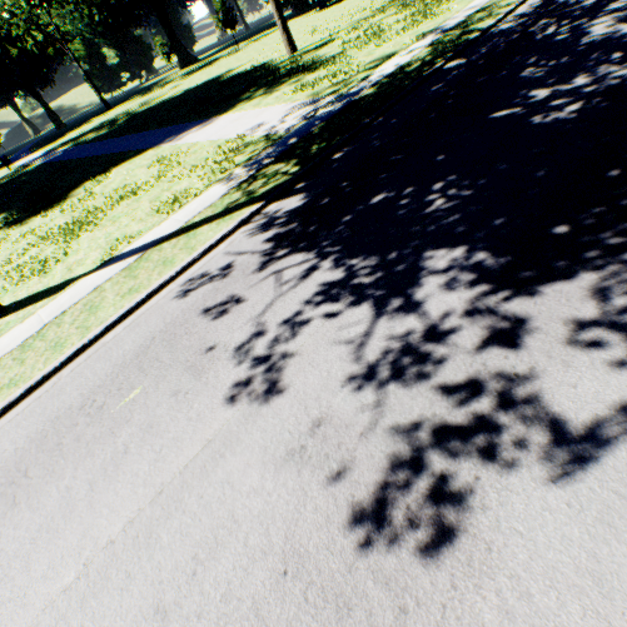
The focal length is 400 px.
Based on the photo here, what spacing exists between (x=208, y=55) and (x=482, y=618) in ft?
290

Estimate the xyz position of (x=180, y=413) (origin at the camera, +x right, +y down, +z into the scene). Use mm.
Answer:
(-1736, 1328, 5373)

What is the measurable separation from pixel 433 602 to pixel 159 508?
296 centimetres

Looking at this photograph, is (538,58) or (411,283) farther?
(538,58)

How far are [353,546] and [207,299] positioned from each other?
520cm

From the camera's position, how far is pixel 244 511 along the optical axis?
392cm

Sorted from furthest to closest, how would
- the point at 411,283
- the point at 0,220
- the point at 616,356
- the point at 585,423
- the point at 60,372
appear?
1. the point at 0,220
2. the point at 60,372
3. the point at 411,283
4. the point at 616,356
5. the point at 585,423

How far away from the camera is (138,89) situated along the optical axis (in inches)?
3077

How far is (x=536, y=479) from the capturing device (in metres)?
3.07

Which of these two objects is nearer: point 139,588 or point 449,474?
point 449,474

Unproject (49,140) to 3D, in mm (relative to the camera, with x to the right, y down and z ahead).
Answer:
(-38944, -25538, 62542)

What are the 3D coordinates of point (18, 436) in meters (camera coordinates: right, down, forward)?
(-4.63, 1.94, 6.56)

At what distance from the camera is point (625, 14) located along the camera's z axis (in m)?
9.83

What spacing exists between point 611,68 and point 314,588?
1053cm

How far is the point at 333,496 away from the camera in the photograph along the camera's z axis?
366 centimetres

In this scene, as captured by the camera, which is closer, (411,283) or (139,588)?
(139,588)

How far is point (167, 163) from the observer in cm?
1777

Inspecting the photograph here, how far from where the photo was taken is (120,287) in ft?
30.0

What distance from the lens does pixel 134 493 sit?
4.66 m

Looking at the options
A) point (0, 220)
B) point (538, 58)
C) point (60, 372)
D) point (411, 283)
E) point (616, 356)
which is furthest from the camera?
point (0, 220)

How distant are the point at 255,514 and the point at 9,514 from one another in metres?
3.64

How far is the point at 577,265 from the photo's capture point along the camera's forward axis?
4501mm

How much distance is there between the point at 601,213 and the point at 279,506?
17.2ft
